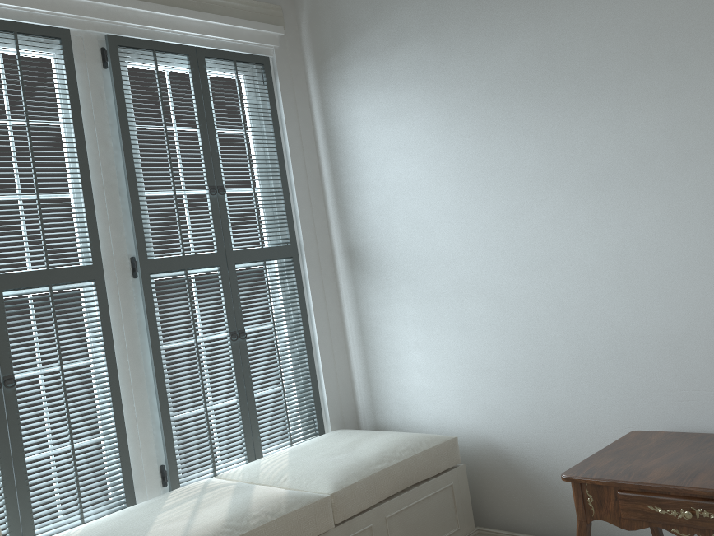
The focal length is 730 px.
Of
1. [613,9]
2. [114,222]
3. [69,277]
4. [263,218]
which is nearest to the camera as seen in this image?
[613,9]

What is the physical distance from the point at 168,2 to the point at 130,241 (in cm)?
112

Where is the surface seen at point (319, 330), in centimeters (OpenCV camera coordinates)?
(-19, 32, 375)

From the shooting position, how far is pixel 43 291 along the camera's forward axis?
2.78 m

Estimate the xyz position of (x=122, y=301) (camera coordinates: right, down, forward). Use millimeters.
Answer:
(-970, 139, 3060)

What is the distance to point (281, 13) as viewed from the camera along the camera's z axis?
379 centimetres

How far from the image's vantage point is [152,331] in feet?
10.1

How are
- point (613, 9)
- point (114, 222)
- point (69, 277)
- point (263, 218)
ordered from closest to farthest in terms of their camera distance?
point (613, 9) → point (69, 277) → point (114, 222) → point (263, 218)

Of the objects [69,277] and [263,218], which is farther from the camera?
[263,218]

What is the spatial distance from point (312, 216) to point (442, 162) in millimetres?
838

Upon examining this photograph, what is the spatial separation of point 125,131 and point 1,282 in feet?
2.66

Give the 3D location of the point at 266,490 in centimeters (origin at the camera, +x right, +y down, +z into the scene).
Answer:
(-33, 81, 270)

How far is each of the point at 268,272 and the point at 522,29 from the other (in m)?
1.60

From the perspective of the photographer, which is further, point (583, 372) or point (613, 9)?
point (583, 372)

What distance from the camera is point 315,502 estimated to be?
2.59 meters

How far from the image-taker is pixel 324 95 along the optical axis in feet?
12.4

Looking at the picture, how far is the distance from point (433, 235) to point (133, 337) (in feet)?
4.54

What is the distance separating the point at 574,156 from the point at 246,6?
1.84 meters

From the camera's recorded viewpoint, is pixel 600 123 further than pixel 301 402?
No

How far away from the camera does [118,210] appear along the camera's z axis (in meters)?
3.09

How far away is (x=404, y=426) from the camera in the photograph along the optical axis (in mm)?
3605

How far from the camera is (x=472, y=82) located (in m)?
3.12

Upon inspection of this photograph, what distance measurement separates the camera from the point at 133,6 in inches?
125
